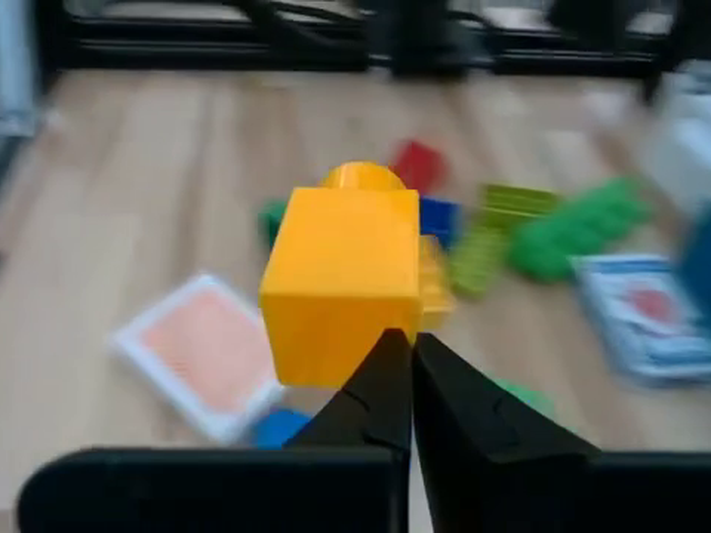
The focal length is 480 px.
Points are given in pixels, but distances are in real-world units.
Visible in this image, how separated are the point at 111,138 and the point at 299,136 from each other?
0.509 feet

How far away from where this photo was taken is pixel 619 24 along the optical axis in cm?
19.1

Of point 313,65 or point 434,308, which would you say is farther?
point 313,65

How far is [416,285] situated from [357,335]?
0.057ft

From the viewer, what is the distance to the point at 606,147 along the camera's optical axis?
17.87 inches

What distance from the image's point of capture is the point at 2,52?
15.32 inches

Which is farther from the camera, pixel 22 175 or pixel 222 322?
pixel 22 175

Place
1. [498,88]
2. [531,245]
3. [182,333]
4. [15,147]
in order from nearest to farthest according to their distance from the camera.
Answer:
[182,333] < [531,245] < [15,147] < [498,88]

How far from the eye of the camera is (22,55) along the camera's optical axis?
39.6cm

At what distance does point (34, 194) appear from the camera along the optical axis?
1.159 ft

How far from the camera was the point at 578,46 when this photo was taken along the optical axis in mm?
553

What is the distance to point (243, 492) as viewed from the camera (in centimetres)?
3.6

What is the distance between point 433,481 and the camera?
0.270ft

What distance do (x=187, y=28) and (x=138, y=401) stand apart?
39.5cm

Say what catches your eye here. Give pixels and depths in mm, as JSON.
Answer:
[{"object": "card box", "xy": [206, 356], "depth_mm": 261}, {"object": "blocky yellow brick", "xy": [339, 285], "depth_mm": 104}]

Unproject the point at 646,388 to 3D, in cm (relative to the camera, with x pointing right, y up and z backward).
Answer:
(17.6, -7.4, -28.6)

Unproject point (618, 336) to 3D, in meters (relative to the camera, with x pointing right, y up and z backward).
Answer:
(0.161, -0.043, -0.290)

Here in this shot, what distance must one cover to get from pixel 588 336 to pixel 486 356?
0.240 ft
